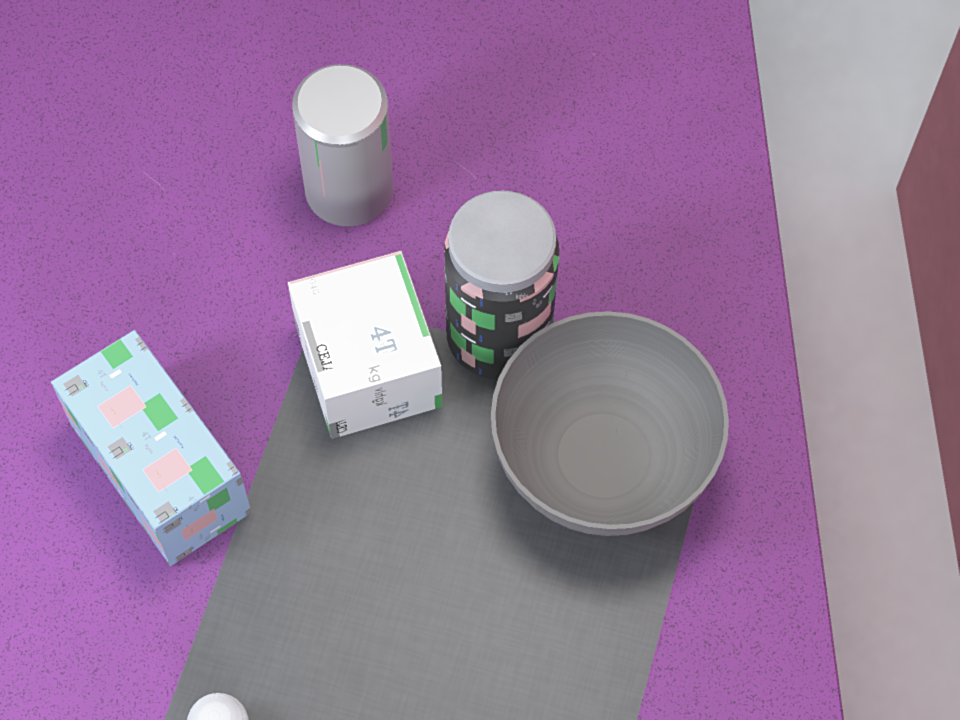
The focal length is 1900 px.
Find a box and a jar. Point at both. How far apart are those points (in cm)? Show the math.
Box: at (366, 344), depth: about 129.1 cm
Jar: at (498, 278), depth: about 122.5 cm
Gap in the image plane: about 9.9 cm
Depth gap = 129.1 - 122.5 = 6.6 cm
Distance = sqrt(gap in the image plane^2 + depth gap^2) = sqrt(9.9^2 + 6.6^2) = 11.9 cm
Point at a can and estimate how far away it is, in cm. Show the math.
Position in the image: (344, 144)
Edge pixels: (299, 151), (389, 139)
Apparent size = sqrt((389 - 299)^2 + (151 - 139)^2) = 91 px
True size: about 6.3 cm
Depth = focal length * true size / apparent size = 1900 * 6.3 / 91 = 131.5 cm
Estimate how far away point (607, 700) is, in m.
1.255
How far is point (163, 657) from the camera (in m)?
1.267
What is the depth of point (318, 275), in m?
1.314
